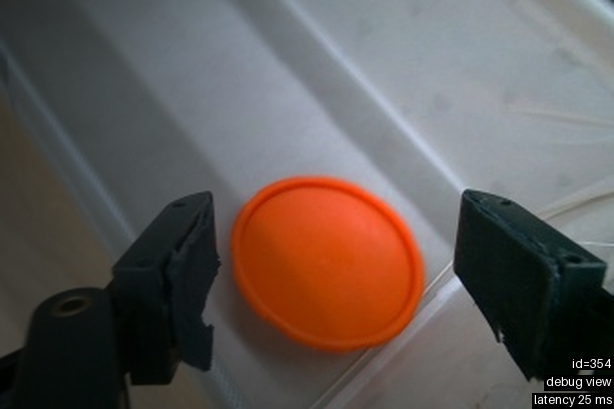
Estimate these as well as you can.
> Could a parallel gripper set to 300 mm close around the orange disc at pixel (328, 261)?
Yes.
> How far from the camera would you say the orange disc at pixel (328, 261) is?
About 301 mm.
